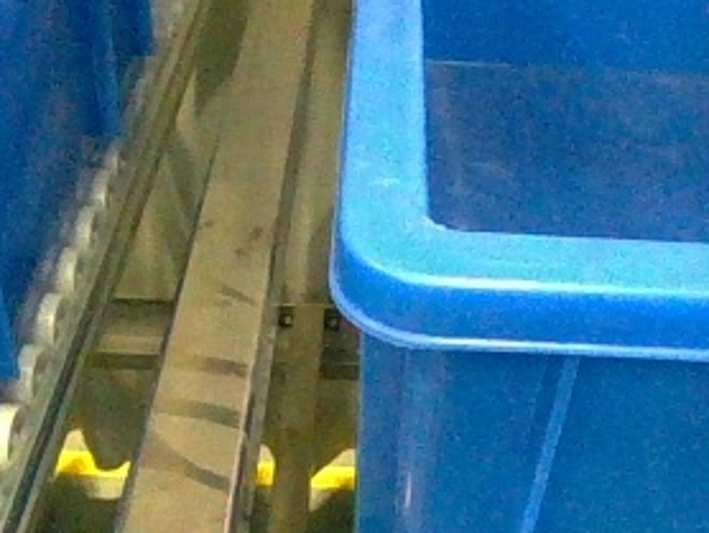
(1) Range to the spot at pixel 343,225, in inches?
Solution: I'd estimate 7 in.
(2) Estimate depth: the spot at pixel 544,503. Report lengths in inches.
Solution: Depth: 9 in.
(3) How far from the spot at pixel 457,322 is the spot at pixel 292,98, in inches?
Solution: About 16 in.
(4) Quick check: how far is the spot at pixel 636,394 from the spot at pixel 274,184, in inches?
Solution: Looks like 13 in.
(5) Next: the spot at pixel 274,184 or the spot at pixel 457,322, which is closer to the camera?
Solution: The spot at pixel 457,322 is closer to the camera.
(6) Find the real distance, not the image one, between the spot at pixel 470,164 and the spot at pixel 544,503. Report lengths in inches.
Solution: Roughly 14 in.
(7) in the picture how much farther away the spot at pixel 292,98 is than the spot at pixel 636,394
Report lengths in inches.
Solution: Roughly 14 in farther from the camera.
